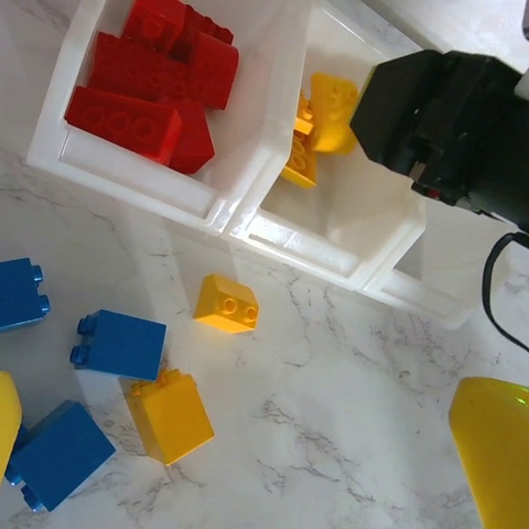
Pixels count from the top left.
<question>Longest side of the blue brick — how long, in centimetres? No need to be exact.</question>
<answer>4</answer>
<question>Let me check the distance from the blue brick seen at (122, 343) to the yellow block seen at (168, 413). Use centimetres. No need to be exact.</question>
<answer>5</answer>
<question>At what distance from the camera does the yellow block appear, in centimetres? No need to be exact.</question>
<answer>23</answer>
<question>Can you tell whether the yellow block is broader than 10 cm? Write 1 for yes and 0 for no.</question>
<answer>0</answer>
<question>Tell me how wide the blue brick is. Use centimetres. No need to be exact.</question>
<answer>3</answer>
